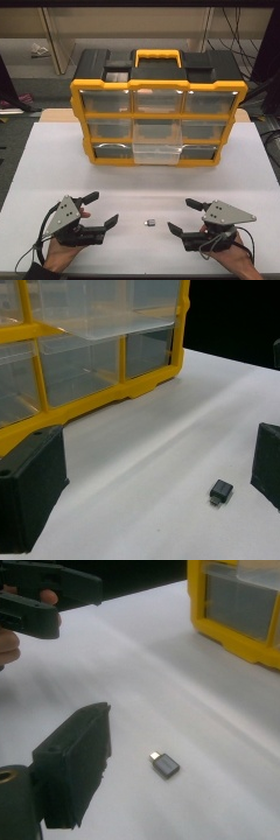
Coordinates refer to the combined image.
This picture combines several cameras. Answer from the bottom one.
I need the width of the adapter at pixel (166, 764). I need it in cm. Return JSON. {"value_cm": 1.6}
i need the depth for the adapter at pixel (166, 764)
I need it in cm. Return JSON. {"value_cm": 20.5}
